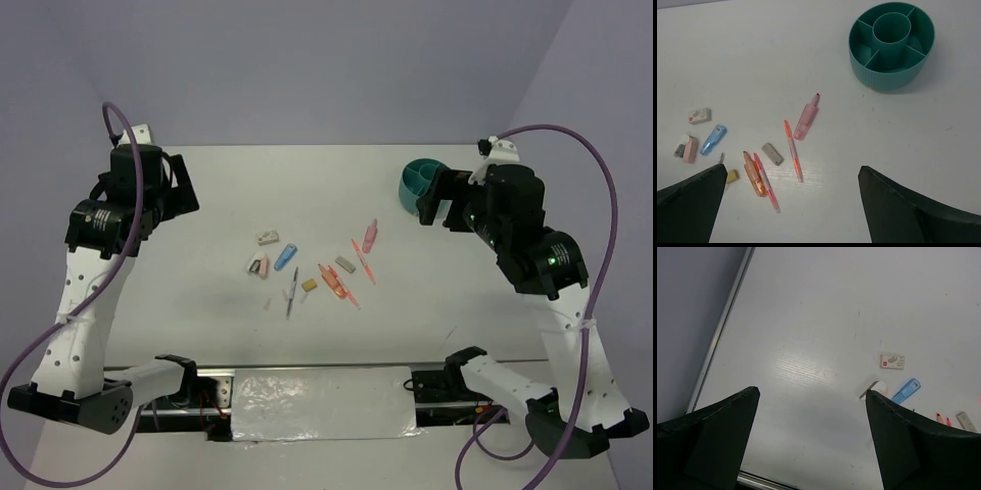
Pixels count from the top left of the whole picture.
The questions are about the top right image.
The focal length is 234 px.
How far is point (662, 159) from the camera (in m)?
0.602
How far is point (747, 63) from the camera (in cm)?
60.1
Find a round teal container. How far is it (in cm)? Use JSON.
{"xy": [883, 74], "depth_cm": 41.1}
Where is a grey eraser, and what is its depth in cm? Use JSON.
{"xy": [772, 153], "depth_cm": 51.8}
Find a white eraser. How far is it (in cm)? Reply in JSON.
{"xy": [700, 116], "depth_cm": 58.4}
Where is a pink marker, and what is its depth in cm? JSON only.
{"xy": [806, 119], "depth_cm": 51.5}
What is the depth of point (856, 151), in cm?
48.5
